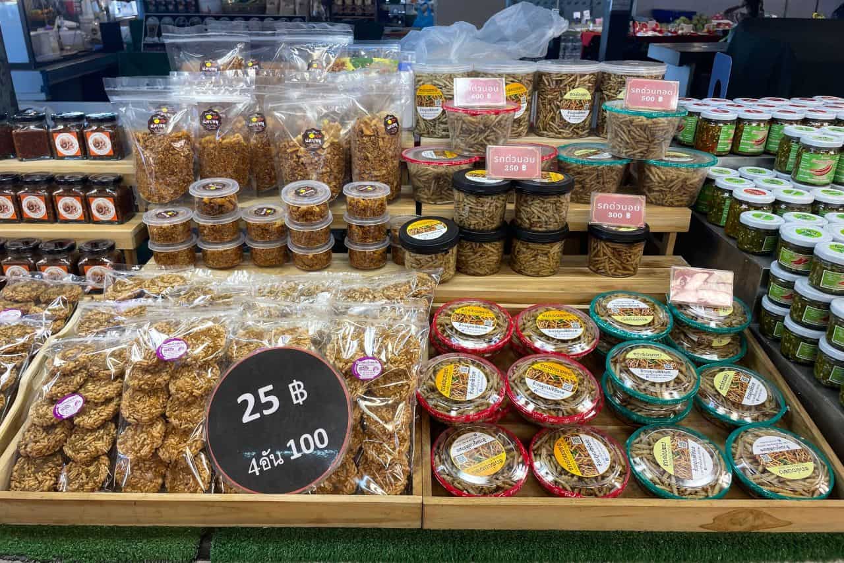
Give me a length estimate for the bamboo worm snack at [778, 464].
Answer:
14.2 centimetres
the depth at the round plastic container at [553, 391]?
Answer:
93.8 centimetres
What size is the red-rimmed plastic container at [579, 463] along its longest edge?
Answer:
13.2 centimetres
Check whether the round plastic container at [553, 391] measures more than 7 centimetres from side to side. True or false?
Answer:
true
